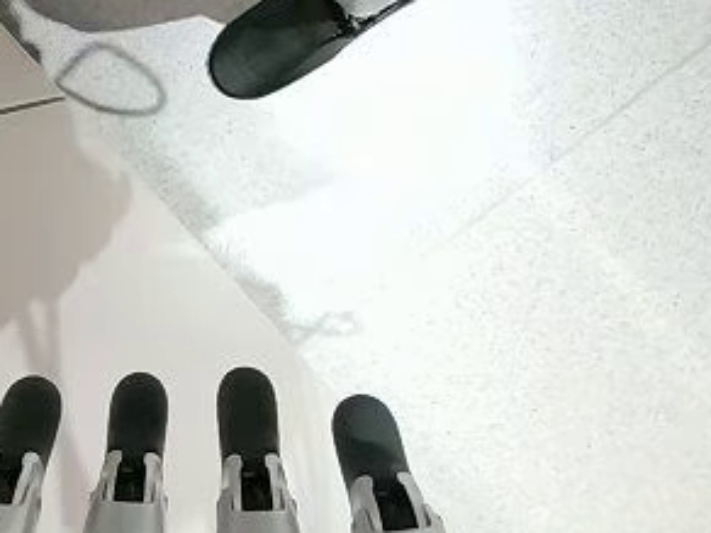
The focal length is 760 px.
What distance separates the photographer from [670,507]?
746 millimetres

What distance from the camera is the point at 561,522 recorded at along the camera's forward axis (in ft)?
2.38

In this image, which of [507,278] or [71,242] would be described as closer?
[71,242]

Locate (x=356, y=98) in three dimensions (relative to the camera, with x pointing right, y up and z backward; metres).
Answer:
(-0.001, 0.130, -0.607)

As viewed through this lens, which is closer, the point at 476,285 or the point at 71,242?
the point at 71,242

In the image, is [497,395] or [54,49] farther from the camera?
[497,395]

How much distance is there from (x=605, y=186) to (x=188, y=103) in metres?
0.33

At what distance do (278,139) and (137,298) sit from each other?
0.27 m

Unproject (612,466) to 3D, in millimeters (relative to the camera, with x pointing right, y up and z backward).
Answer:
(203, -166, -729)

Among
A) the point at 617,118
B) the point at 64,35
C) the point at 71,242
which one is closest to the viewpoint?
the point at 71,242

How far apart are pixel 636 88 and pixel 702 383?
0.25 meters

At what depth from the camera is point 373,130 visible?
2.023 feet

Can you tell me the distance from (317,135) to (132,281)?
0.27 m

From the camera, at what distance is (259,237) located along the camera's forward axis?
0.62 m

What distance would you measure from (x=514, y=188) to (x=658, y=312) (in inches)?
6.21

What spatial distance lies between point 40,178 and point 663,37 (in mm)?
484

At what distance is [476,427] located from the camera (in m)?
0.70

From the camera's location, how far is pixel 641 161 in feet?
2.18

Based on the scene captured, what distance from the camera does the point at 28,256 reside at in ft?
0.92

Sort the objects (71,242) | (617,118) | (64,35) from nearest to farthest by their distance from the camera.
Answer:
1. (71,242)
2. (64,35)
3. (617,118)

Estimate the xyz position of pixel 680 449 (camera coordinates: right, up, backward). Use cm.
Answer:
(25.5, -15.0, -73.8)

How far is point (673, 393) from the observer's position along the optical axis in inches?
28.55

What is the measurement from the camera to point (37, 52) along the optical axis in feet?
1.78
